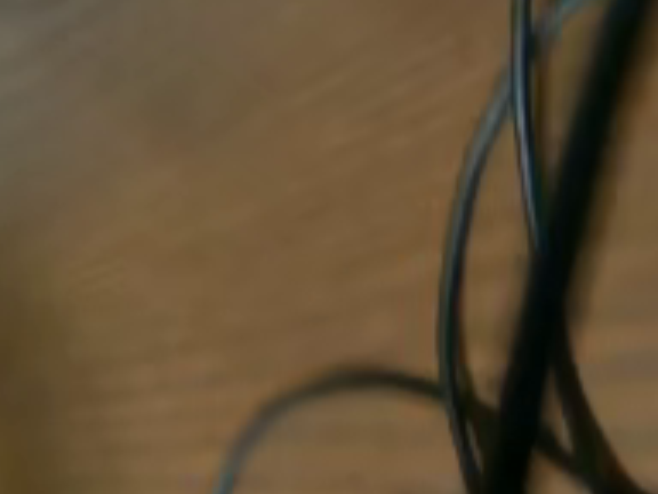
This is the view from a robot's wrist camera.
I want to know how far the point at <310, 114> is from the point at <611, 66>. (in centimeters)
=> roughly 10.1 cm
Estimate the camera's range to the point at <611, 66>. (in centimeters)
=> roughly 26.3 cm
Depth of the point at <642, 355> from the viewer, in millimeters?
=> roughly 265 mm
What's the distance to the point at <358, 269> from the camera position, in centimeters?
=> roughly 32.6 cm
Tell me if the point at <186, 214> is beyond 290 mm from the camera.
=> yes
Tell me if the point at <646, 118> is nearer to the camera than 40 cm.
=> yes
